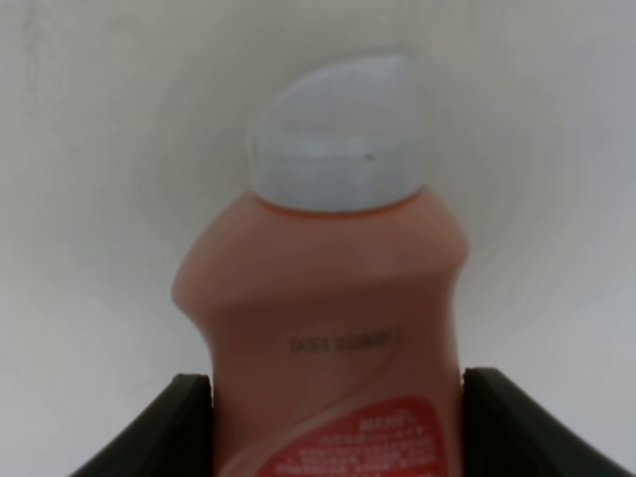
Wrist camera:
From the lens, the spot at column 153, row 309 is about 134 mm away.
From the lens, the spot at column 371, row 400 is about 91 mm away.
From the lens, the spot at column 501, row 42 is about 112 mm away.
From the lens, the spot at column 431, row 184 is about 124 mm away.
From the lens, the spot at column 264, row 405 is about 94 mm away.
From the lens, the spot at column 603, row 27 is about 112 mm away.
